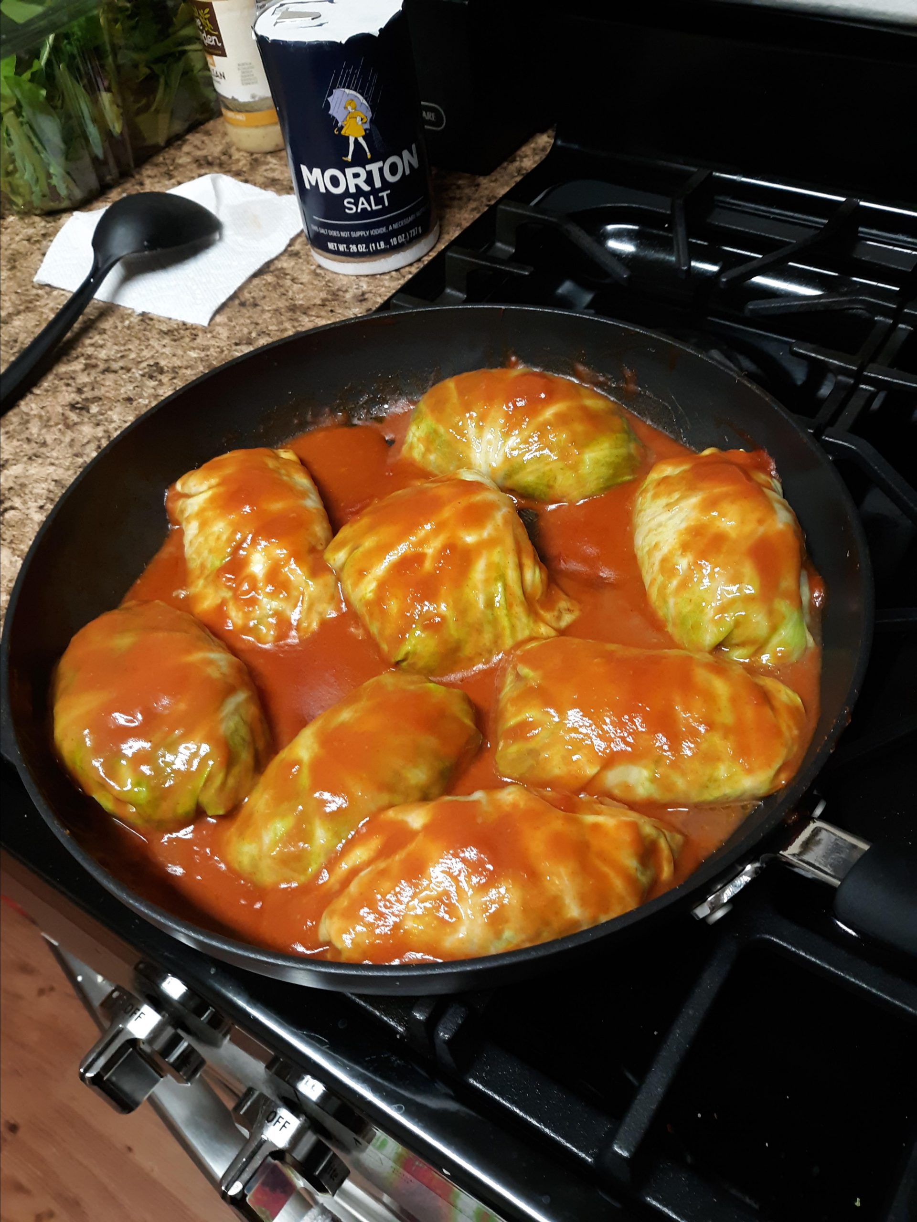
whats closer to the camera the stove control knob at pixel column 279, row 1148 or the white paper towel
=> stove control knob
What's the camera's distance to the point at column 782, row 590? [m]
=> 0.489
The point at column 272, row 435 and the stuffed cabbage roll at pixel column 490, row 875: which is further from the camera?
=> point at column 272, row 435
